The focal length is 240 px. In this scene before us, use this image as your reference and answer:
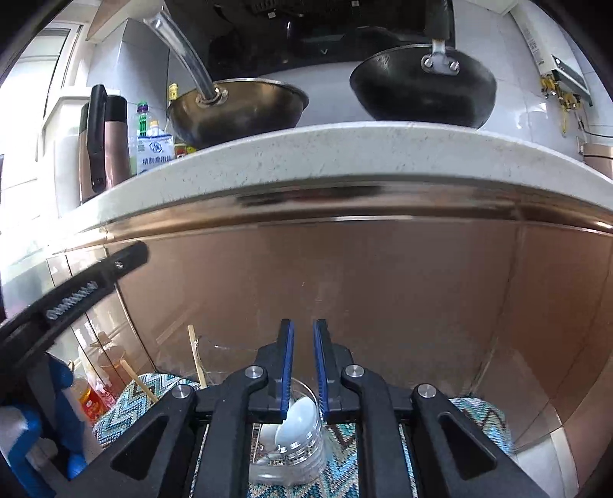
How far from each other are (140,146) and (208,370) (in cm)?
53.8

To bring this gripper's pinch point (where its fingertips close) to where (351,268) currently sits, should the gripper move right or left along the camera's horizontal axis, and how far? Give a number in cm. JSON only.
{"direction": "right", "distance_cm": 4.4}

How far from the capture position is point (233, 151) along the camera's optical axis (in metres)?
0.190

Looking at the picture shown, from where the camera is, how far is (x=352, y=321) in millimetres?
239

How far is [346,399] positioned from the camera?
6.6 cm

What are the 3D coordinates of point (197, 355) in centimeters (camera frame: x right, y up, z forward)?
(-9.9, -8.3, 19.4)

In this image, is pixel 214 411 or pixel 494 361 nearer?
pixel 214 411

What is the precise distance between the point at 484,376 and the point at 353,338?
0.217 meters

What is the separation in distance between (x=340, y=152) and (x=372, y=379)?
0.545 ft

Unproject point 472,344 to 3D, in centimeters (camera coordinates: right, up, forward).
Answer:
(20.6, -9.4, 22.1)

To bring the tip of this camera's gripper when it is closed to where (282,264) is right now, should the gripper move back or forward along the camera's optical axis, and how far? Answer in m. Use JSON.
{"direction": "forward", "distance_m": 0.100}

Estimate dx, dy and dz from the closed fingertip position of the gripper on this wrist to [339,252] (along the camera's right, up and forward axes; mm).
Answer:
(32, 49, 83)

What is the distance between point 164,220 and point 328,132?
0.670 feet

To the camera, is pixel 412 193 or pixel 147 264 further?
pixel 147 264

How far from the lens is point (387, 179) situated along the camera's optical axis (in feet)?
0.579

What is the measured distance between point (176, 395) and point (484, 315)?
285 millimetres

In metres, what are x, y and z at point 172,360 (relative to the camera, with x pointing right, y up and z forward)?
(-0.231, -0.166, 0.348)

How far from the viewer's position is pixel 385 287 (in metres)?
0.217

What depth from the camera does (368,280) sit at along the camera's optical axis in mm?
218

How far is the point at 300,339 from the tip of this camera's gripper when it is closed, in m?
0.142

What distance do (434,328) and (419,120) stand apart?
36.7 cm

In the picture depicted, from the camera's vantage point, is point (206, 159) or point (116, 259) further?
point (206, 159)

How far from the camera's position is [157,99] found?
2.118 ft

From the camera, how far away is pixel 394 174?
17.1 cm

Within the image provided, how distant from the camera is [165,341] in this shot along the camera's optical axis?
332 millimetres

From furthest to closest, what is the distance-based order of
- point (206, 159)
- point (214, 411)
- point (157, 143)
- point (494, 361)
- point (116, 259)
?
point (157, 143)
point (494, 361)
point (206, 159)
point (116, 259)
point (214, 411)

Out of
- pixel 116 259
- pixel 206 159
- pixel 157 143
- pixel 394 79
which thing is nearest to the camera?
pixel 116 259
